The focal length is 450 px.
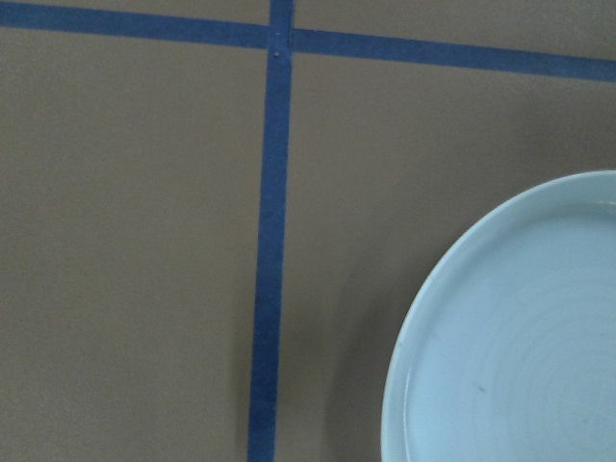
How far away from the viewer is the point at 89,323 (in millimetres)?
170

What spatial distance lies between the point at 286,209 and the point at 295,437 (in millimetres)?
89

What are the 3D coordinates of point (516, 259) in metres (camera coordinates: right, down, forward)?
(0.083, 0.008, 0.180)

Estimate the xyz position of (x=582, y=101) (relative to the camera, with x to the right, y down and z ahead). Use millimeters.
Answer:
(122, -61, 200)

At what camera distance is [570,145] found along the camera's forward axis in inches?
7.80

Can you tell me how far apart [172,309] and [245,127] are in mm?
78

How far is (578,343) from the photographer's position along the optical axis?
0.18 metres

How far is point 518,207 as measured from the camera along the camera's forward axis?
0.564ft

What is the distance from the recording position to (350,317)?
0.595 ft

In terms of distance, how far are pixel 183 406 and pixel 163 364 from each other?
18 mm

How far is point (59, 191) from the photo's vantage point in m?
0.17

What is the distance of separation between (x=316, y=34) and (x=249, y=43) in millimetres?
28

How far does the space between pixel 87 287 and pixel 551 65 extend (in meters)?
0.22

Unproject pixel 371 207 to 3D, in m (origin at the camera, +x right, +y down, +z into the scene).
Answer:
(0.026, -0.013, 0.186)

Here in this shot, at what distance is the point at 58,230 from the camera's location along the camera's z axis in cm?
17.2

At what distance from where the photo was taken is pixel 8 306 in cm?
16.8

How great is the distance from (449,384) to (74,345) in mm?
143

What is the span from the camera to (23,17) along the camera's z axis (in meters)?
0.18
